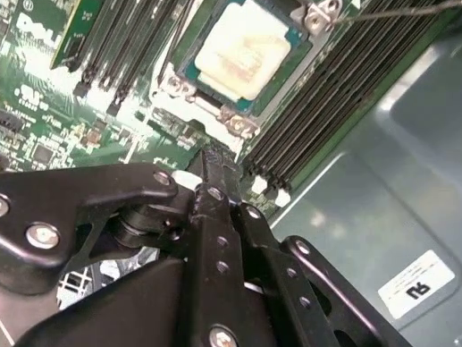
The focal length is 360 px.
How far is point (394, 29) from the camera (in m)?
0.196
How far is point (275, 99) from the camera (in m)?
0.217
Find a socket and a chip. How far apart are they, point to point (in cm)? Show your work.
Socket: at (282, 80), depth: about 21.2 cm
Chip: at (246, 54), depth: about 19.5 cm
Offset in the image plane: about 2.7 cm
Depth offset = 21.2 - 19.5 = 1.7 cm
Straight-line distance = sqrt(offset in the image plane^2 + depth offset^2) = sqrt(2.7^2 + 1.7^2) = 3.2 cm
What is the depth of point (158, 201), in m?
0.110
